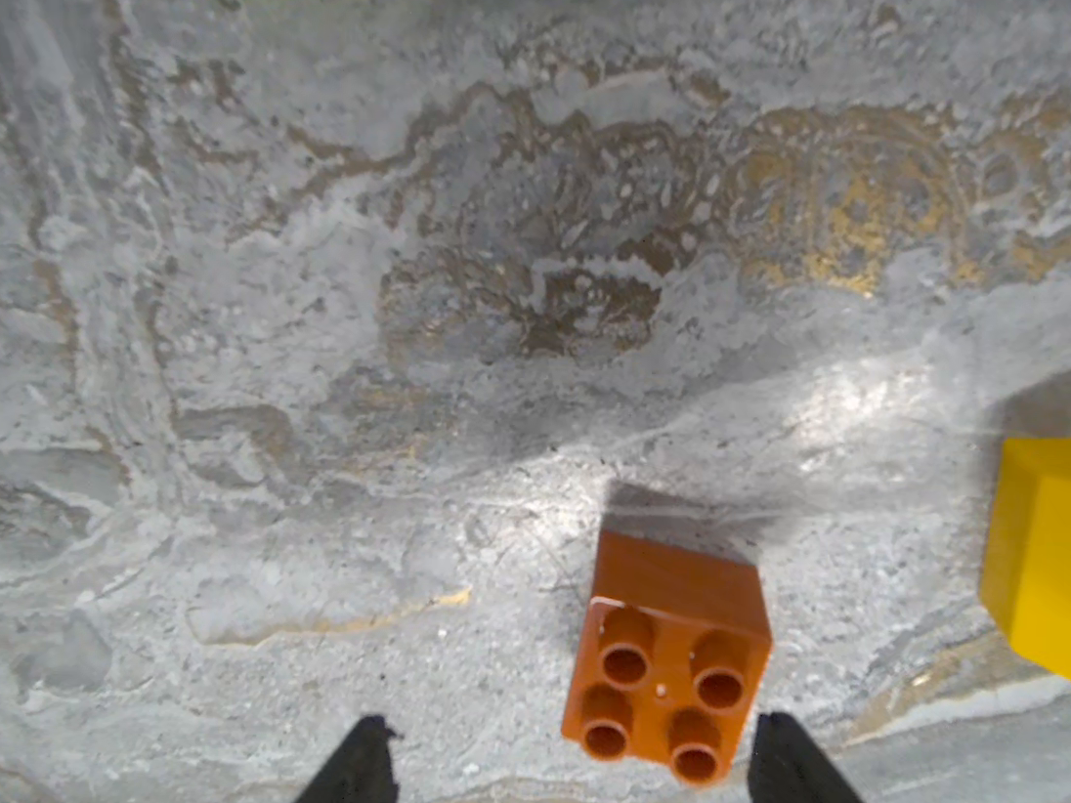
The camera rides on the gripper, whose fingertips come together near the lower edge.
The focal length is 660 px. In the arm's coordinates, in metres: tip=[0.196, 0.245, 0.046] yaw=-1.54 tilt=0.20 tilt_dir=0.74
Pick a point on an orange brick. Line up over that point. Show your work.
Orange brick: at (677, 631)
Where the gripper would land: (598, 664)
Error right in the picture: about 0.013 m
Error up in the picture: about 0.006 m
Picture right, in the arm's axes = (cos(yaw), sin(yaw)) = (cos(-1.54), sin(-1.54)) = (0.031, -1.000)
Picture up, in the arm's axes = (-sin(yaw), cos(yaw)) = (1.000, 0.031)
Move = error right * picture right + error up * picture up = 0.013 * (0.031, -1.000) + 0.006 * (1.000, 0.031) = (0.006, -0.013) m
Target = tip + move = (0.196, 0.245) + (0.006, -0.013) = (0.202, 0.232) m
Distance to move = sqrt(0.006^2 + (-0.013)^2) = 0.014 m
Lined up before the move (within 0.02 m)? 0.014 < 0.02, so yes
